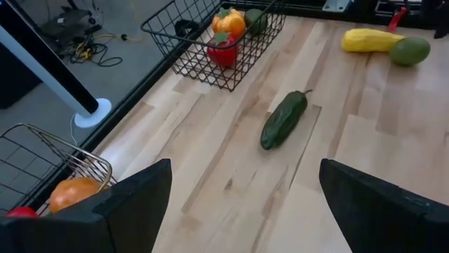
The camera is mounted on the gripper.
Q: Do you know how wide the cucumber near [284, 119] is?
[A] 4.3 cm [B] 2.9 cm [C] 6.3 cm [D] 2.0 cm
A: A
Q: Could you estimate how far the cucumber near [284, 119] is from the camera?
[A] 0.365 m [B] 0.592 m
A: A
